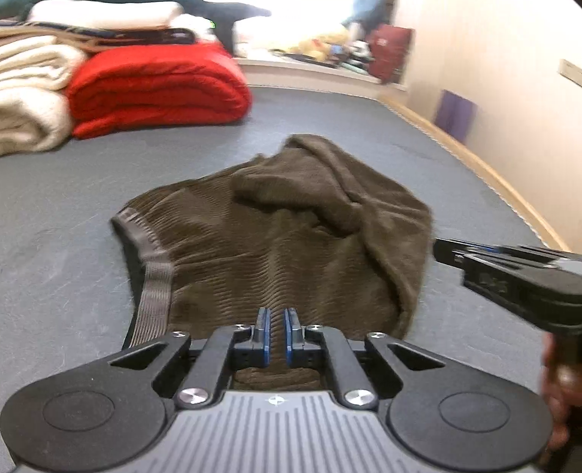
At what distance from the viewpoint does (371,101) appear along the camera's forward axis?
143.1 cm

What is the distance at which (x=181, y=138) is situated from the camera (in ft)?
2.32

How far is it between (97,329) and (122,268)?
10.7cm

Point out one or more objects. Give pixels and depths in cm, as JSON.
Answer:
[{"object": "brown pants", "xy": [286, 250], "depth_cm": 42.0}]

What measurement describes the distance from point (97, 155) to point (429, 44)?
175.1 centimetres

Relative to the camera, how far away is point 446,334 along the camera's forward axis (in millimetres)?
369

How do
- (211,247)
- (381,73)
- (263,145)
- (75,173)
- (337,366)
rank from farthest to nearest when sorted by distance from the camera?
(381,73), (263,145), (75,173), (211,247), (337,366)

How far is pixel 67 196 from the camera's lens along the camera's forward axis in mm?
464

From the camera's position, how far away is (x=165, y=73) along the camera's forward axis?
0.62 m

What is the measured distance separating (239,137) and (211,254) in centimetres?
46.8

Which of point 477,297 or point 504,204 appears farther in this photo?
point 504,204

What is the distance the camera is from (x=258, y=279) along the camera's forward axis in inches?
15.13

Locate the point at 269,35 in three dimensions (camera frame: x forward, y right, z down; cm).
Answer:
(132.9, -11.5, -115.3)

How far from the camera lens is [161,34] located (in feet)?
2.08

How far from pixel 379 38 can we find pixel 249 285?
166.3cm

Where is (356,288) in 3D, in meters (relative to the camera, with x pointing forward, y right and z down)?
(0.398, 0.094, 0.075)

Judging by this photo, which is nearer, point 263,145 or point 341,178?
point 341,178

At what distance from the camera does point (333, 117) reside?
1032 millimetres
